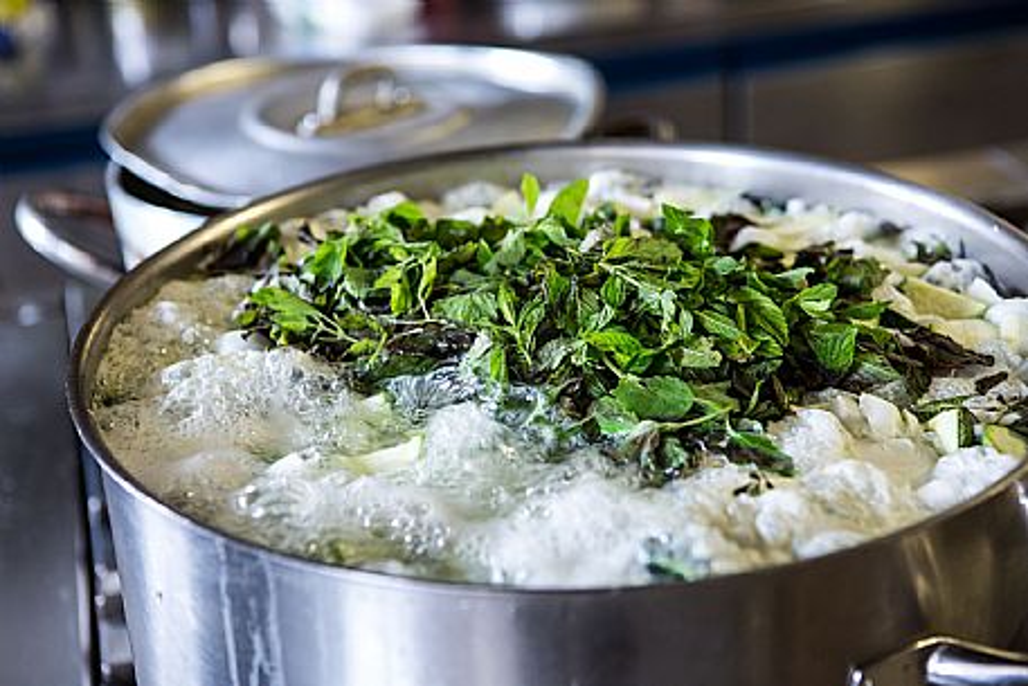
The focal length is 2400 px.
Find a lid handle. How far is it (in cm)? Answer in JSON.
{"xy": [358, 102], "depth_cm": 171.6}
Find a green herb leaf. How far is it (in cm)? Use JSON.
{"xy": [655, 396], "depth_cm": 116.2}
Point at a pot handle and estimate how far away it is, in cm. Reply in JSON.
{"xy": [66, 223], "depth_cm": 155.6}
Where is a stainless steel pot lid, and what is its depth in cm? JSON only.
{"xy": [340, 113], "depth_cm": 165.8}
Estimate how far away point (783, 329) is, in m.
1.21
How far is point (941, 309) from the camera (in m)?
1.29
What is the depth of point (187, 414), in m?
1.22
